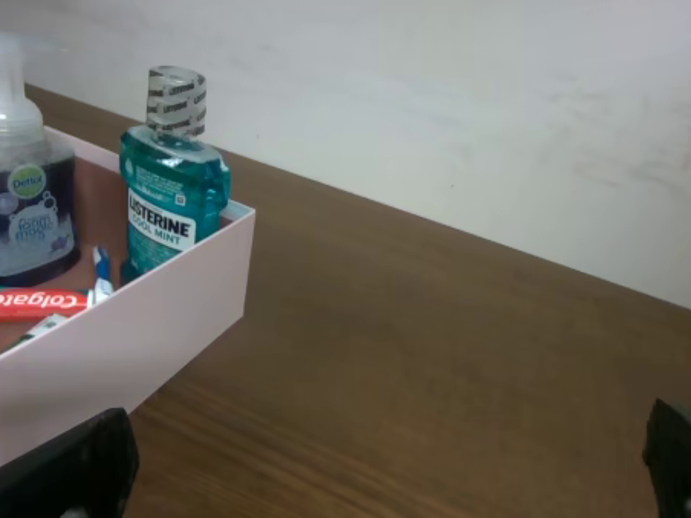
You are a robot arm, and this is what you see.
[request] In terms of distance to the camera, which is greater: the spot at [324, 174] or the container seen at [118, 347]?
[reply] The spot at [324, 174].
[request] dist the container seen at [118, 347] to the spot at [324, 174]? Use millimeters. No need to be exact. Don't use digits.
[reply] Four hundred forty-two millimetres.
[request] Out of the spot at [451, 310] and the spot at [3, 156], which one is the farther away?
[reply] The spot at [451, 310].
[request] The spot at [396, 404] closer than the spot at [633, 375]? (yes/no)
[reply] Yes.
